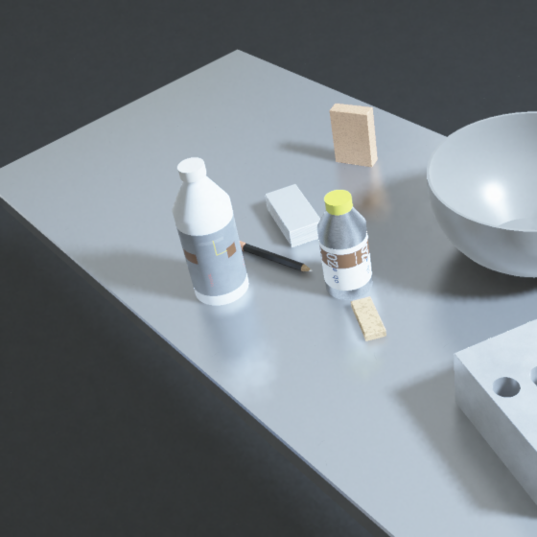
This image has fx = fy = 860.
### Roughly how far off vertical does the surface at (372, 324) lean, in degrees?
90

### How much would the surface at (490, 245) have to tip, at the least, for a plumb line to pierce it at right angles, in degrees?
84

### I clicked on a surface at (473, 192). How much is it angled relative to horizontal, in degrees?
51

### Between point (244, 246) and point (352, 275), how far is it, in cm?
18

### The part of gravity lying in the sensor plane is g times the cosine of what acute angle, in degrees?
39

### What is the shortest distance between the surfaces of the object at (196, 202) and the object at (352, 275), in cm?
10

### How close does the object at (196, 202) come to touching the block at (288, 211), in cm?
7

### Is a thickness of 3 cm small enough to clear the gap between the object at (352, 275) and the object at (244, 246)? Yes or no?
No

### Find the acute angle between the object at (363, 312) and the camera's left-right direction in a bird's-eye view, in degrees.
79

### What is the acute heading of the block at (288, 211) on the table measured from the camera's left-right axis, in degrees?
71

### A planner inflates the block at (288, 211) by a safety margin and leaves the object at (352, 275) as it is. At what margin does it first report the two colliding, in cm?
7

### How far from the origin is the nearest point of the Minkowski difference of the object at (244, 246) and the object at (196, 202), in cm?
3

